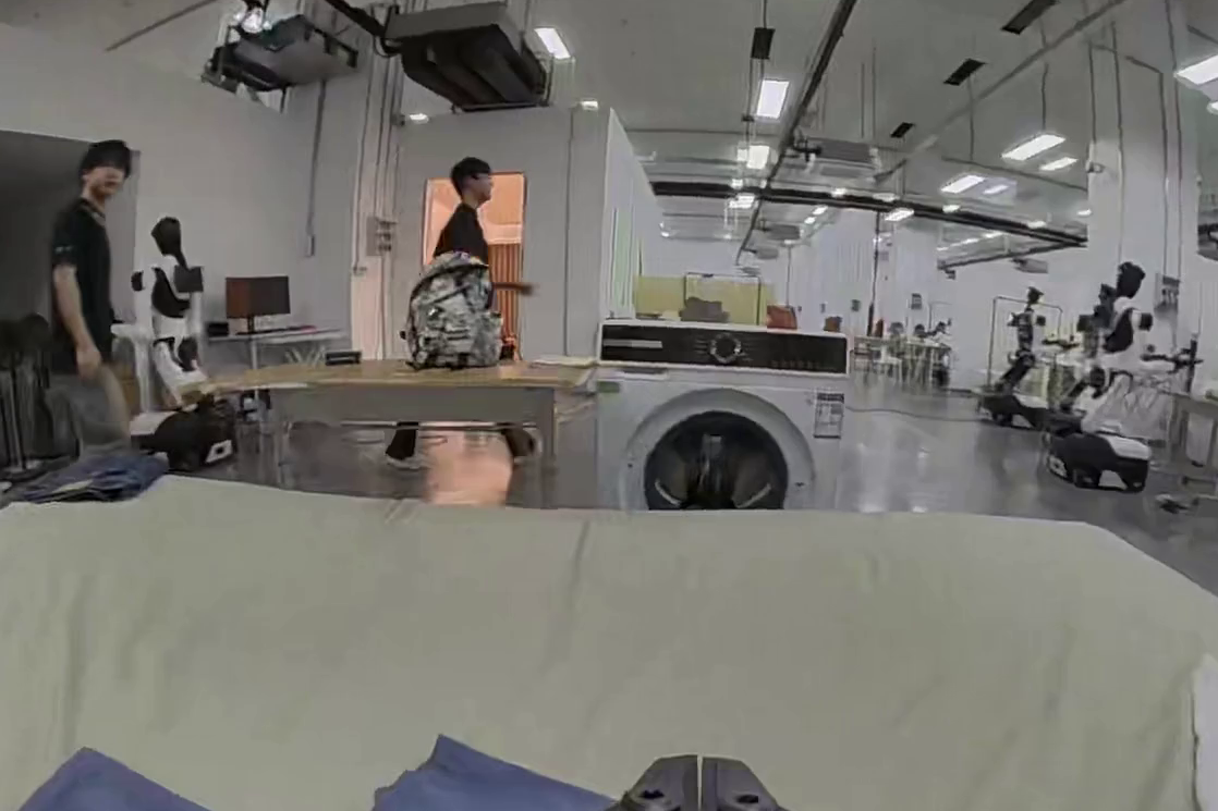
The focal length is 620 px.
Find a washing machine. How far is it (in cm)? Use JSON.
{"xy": [708, 413], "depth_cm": 144.2}
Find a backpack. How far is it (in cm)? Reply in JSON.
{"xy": [453, 326], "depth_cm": 133.1}
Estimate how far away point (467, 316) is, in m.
1.335
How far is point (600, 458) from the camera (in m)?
1.468
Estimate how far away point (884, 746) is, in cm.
41.5
